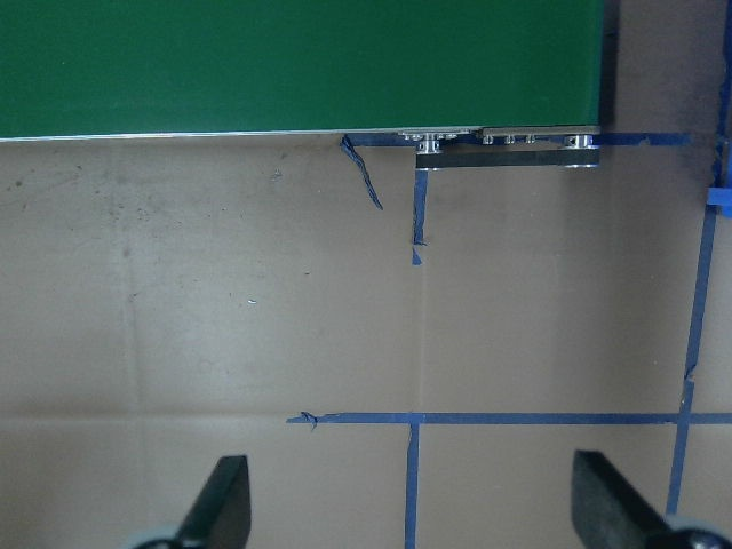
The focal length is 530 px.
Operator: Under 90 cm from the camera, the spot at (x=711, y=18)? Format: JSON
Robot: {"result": true}
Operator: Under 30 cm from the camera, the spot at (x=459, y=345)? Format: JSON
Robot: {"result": false}
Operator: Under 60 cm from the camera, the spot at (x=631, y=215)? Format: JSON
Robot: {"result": true}
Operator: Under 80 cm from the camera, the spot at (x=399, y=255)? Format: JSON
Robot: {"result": true}
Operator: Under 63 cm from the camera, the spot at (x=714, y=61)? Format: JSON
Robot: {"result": true}
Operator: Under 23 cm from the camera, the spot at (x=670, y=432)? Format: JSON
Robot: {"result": false}
